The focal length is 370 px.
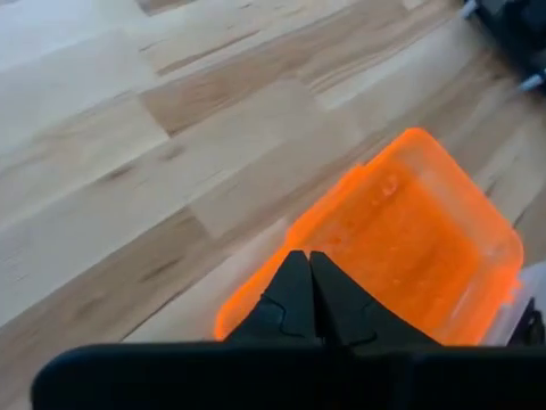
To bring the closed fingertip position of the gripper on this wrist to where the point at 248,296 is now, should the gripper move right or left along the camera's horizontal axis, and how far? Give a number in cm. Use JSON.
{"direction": "left", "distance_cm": 2.8}

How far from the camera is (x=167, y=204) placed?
23.8 cm

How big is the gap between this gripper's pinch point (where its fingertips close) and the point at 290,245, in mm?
143

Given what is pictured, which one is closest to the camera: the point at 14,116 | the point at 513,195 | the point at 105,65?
the point at 14,116

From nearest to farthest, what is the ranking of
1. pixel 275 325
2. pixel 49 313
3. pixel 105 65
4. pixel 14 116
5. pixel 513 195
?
pixel 275 325
pixel 49 313
pixel 14 116
pixel 105 65
pixel 513 195

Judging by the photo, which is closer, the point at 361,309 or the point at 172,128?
the point at 361,309

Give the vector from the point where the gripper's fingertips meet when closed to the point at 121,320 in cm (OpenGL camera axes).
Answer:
(-9.8, -4.5, -9.9)

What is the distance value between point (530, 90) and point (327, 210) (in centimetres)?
30.7

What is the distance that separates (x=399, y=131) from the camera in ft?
1.051

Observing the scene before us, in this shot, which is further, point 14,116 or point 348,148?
point 348,148

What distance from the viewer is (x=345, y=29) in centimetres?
34.0

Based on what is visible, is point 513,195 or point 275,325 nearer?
point 275,325

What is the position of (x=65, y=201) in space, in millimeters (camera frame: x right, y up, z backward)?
(-123, 2, -219)

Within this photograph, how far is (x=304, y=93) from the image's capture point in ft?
0.988

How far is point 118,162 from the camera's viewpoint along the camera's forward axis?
237mm

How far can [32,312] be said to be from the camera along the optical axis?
0.645 ft

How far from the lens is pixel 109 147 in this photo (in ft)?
0.781

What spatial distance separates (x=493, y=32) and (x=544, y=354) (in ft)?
1.574

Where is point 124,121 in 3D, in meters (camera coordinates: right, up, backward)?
(-0.099, 0.056, -0.246)

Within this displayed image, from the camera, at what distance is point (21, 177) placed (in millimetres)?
216

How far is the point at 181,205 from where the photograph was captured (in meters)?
0.240

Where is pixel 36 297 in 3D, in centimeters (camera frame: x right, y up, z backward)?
(-12.8, -5.0, -19.9)

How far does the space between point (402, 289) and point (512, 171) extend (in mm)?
187

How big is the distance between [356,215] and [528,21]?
314mm

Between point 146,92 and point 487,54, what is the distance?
362 millimetres

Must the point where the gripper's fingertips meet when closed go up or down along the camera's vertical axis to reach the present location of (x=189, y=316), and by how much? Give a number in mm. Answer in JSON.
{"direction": "down", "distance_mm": 46}

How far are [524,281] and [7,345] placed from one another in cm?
36.5
